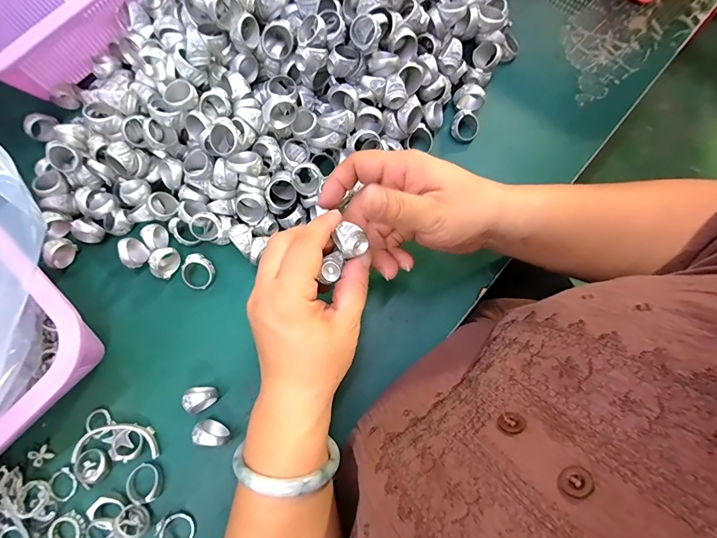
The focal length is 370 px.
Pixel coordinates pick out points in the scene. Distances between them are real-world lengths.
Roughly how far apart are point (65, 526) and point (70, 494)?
0.021 metres

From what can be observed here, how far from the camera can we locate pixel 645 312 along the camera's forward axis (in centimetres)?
19.2

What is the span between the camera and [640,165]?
3.862 feet

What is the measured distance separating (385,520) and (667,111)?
1.553m

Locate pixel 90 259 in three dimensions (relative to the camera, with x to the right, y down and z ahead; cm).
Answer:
(-23.8, -0.8, 32.3)

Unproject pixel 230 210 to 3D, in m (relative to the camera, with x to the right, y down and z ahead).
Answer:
(-0.112, -0.050, 0.319)

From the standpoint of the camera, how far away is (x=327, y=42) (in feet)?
0.998

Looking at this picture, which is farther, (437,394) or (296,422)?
(437,394)

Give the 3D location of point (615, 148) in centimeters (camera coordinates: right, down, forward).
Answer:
(79.9, -37.4, 118.4)

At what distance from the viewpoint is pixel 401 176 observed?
0.792 ft

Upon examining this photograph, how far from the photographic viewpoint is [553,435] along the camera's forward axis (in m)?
0.177

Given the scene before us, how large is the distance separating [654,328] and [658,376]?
27mm

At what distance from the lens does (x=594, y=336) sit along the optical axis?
7.68 inches

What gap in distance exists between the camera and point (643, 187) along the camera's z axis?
0.938 feet

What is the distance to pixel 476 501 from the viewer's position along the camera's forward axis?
6.56 inches

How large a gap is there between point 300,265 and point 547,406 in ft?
0.493

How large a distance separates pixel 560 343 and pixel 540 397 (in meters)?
0.033

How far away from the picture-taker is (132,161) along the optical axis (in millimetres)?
309

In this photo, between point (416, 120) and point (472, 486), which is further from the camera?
point (416, 120)

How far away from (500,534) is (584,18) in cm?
47.1

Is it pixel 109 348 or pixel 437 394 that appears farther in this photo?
pixel 109 348

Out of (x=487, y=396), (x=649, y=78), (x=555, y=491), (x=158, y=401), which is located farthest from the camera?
(x=649, y=78)

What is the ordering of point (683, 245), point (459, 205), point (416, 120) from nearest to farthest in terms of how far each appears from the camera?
point (459, 205), point (683, 245), point (416, 120)
